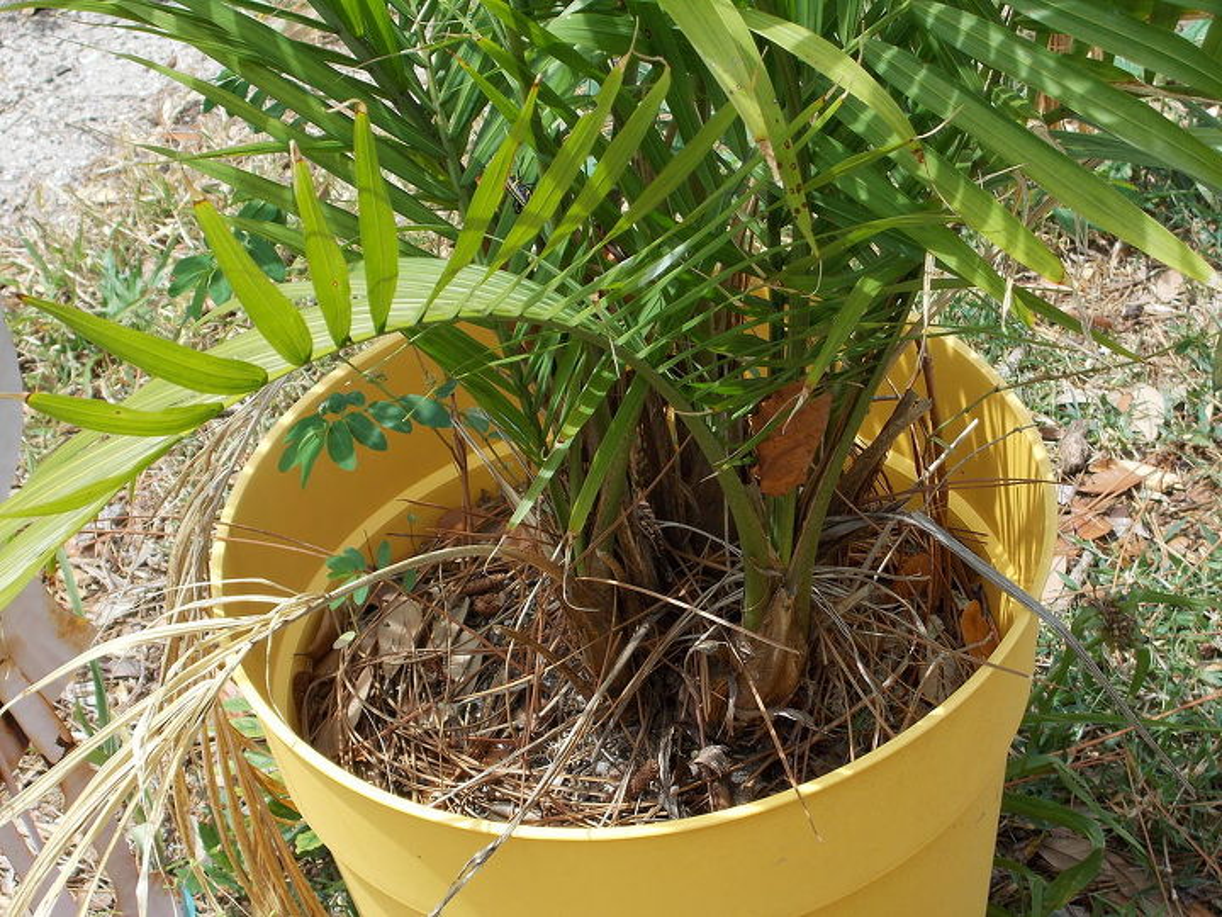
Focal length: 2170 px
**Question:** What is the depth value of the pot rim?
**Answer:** 0.948 meters

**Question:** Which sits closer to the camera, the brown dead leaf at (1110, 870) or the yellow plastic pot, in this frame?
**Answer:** The yellow plastic pot

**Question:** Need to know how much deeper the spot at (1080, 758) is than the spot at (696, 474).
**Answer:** 0.225 meters

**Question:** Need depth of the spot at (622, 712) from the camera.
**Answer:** 1.109 meters

